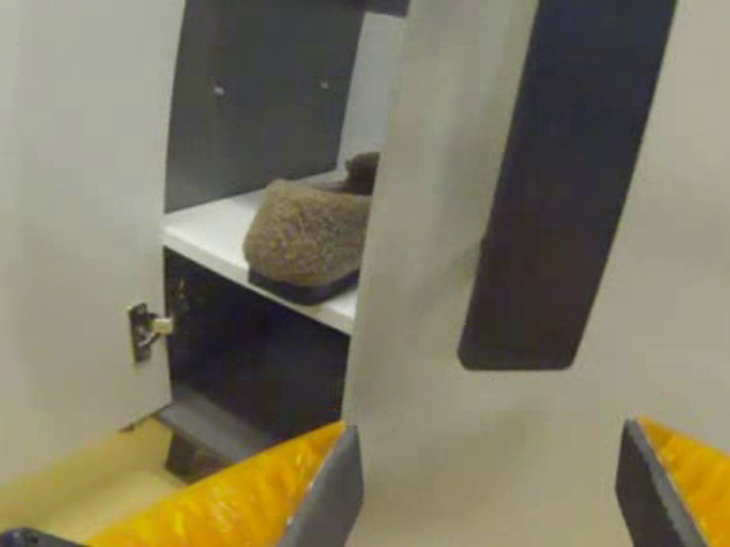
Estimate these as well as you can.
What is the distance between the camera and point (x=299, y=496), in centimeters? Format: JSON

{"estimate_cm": 12.3}

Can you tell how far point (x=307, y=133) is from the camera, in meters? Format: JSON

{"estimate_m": 0.616}

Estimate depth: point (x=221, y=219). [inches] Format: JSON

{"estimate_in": 19.7}

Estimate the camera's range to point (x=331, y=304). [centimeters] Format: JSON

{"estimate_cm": 40.4}

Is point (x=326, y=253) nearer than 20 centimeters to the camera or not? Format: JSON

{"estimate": false}

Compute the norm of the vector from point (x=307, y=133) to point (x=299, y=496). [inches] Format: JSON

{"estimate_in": 21.3}

